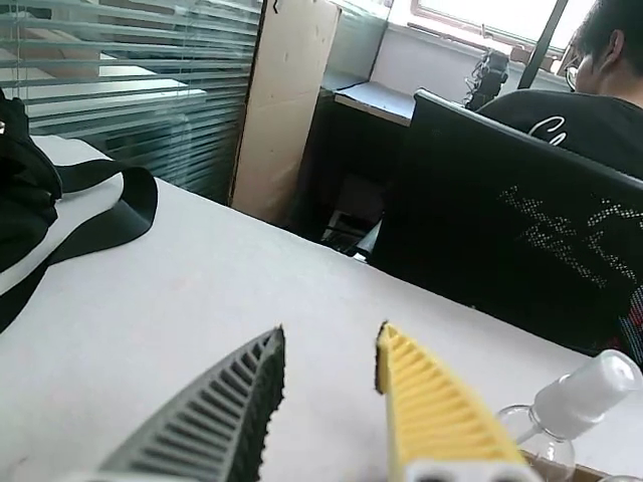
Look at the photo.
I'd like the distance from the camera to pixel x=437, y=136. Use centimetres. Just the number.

56.4

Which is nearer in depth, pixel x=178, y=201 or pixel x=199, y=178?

pixel x=178, y=201

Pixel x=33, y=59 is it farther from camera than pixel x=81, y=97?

No

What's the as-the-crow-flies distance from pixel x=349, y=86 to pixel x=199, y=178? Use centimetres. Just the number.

120.4

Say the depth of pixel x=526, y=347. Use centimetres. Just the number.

48.2

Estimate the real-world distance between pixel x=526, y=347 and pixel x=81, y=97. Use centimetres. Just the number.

76.3

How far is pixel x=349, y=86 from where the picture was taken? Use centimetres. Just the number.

214.2

